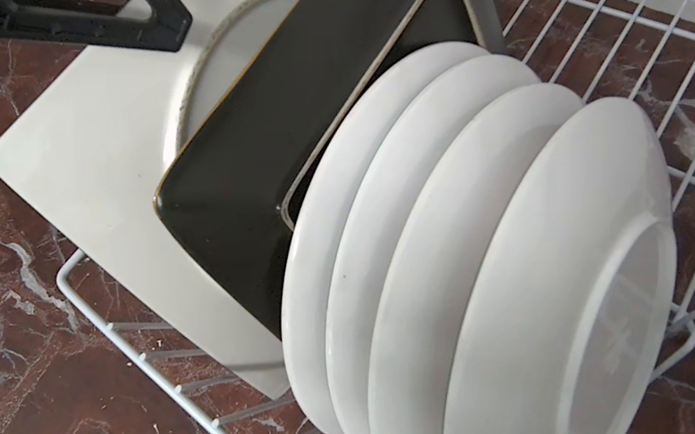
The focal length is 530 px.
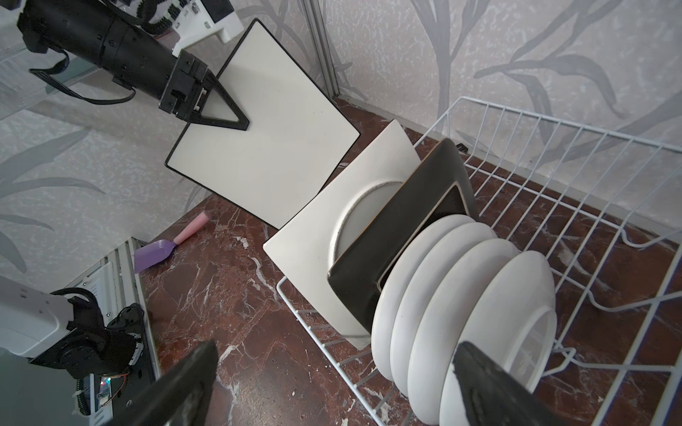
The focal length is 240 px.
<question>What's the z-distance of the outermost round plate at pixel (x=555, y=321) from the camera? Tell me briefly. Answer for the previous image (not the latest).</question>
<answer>Around 20.2 centimetres.</answer>
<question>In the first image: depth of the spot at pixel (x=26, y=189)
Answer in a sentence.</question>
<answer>I'd estimate 20.0 centimetres.</answer>
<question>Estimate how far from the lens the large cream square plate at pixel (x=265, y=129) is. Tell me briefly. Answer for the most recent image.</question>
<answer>Looks like 36.3 centimetres.</answer>
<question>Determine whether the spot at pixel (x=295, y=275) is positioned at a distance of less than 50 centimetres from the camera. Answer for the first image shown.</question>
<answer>Yes</answer>
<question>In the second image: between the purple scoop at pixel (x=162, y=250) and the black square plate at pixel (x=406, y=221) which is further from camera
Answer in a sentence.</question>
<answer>The purple scoop sits farther back.</answer>
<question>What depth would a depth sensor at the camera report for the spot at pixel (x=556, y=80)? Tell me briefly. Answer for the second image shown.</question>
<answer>Looks like 36.2 centimetres.</answer>
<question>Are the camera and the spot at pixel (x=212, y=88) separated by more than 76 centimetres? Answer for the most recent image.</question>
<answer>No</answer>
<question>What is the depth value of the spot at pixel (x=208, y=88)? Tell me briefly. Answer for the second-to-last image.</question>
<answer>Roughly 22.9 centimetres.</answer>
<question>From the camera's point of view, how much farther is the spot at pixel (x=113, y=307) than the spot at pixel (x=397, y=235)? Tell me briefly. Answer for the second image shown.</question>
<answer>30.6 centimetres behind.</answer>
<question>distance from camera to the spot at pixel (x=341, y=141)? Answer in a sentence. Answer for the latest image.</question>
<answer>I'd say 41.9 centimetres.</answer>
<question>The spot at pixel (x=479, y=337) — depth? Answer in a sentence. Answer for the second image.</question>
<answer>I'd estimate 19.2 centimetres.</answer>
